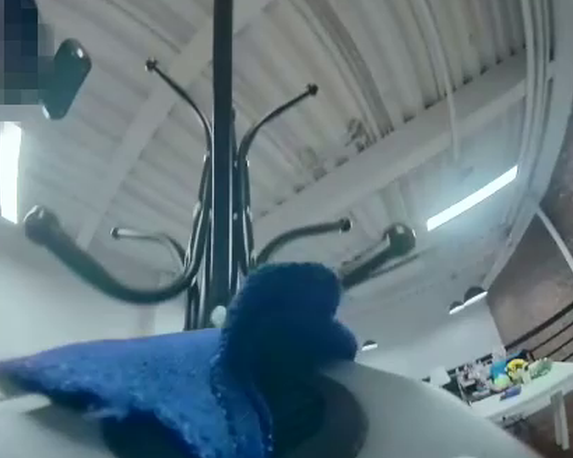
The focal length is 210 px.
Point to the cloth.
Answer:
(210,384)

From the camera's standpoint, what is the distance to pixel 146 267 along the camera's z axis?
2898mm

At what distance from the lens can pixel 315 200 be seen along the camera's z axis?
210.7 centimetres

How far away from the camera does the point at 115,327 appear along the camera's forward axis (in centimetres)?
212.9

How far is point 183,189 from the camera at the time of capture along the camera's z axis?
6.421 feet

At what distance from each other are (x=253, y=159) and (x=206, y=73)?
33.16 inches

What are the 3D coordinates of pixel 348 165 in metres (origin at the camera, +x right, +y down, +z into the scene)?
(0.614, -0.612, 2.033)

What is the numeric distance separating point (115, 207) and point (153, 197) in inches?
20.90

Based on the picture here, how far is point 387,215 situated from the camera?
9.362 ft

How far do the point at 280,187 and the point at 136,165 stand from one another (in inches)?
57.22

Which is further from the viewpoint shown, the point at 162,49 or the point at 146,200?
the point at 146,200

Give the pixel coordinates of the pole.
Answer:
[221, 133]

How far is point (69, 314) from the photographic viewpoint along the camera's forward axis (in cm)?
168.8

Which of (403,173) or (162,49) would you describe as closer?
(162,49)

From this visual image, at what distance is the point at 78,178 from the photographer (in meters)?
1.49

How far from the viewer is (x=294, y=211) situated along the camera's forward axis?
221.2 cm

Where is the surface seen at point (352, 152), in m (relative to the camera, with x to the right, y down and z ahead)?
(0.658, -0.732, 2.011)

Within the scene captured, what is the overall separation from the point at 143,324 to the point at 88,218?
71.18 inches

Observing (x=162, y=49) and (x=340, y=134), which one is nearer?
(x=162, y=49)
